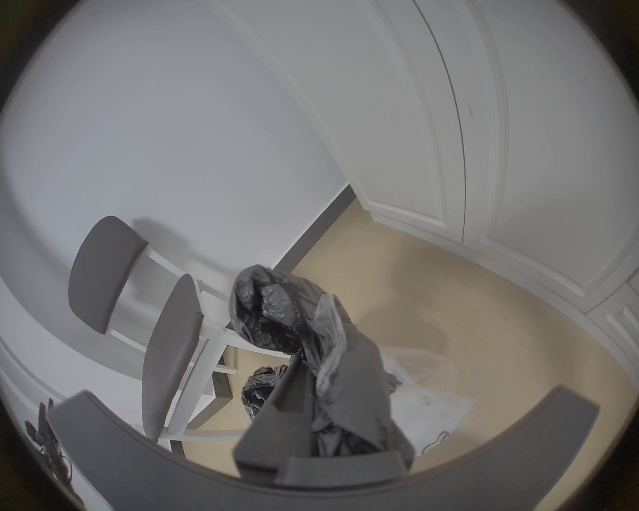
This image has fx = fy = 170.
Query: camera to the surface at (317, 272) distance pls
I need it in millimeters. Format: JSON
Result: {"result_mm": 773}
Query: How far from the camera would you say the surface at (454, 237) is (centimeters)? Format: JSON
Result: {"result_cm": 40.0}
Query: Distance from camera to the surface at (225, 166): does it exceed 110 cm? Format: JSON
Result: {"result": false}
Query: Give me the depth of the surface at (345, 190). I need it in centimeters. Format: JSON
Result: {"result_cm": 86.0}
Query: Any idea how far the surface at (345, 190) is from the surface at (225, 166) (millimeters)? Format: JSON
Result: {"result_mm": 575}
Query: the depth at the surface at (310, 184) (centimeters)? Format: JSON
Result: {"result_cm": 74.7}
